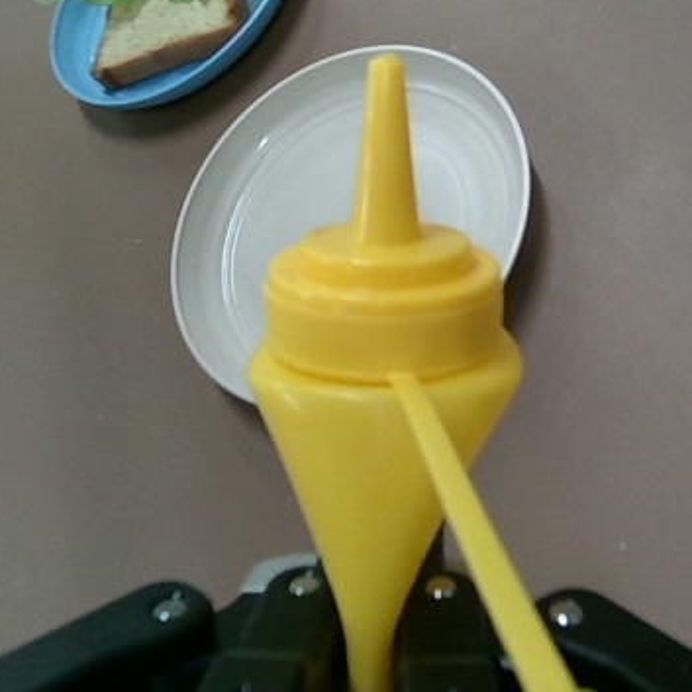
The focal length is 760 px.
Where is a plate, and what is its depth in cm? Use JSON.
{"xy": [273, 183], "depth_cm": 42.1}
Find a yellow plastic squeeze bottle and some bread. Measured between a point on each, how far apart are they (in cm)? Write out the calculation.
Yellow plastic squeeze bottle: pixel (383, 293), depth ≈ 11.2 cm
Bread: pixel (155, 36), depth ≈ 49.3 cm
Gap in the image plane ≈ 23.4 cm
Depth gap = 49.3 - 11.2 = 38.1 cm
Total distance = √(gap in the image plane² + depth gap²) = √(23.4² + 38.1²) = 44.7 cm
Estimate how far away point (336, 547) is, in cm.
11.0
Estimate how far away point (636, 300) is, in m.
0.33
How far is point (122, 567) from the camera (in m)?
0.37
